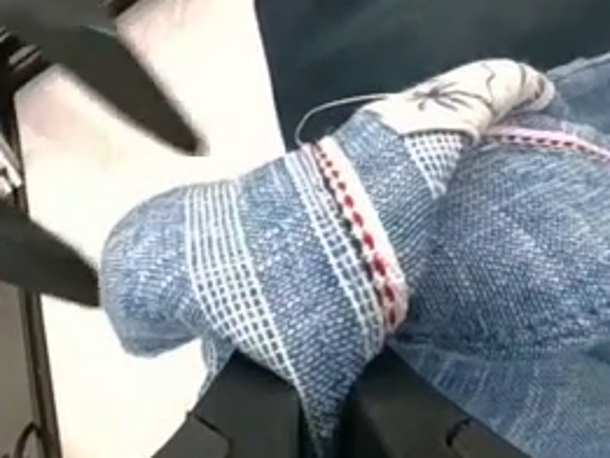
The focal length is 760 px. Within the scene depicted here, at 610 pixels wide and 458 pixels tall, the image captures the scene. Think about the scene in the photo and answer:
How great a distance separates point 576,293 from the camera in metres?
0.114

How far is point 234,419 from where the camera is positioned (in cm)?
7.2

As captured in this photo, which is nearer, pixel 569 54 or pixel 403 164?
pixel 403 164

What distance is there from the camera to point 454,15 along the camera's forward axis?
14.22 inches

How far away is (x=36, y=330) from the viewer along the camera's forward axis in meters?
0.576

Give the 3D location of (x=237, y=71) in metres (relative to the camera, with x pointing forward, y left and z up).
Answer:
(0.577, 0.053, 0.121)

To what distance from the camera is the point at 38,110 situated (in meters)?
0.678

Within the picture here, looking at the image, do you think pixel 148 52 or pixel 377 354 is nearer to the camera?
pixel 377 354

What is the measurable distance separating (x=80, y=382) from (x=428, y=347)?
0.464 m

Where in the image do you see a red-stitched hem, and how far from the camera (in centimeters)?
(368,279), 8.7 centimeters

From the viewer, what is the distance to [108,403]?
51.6 centimetres

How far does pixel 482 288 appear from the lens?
0.114 m

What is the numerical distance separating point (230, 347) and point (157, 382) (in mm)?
435

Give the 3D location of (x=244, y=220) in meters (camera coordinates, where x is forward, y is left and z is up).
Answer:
(0.092, 0.008, 0.001)

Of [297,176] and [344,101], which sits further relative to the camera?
[344,101]

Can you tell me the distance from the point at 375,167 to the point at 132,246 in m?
0.032

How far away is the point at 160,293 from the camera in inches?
3.64

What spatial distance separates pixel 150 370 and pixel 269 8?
0.252m
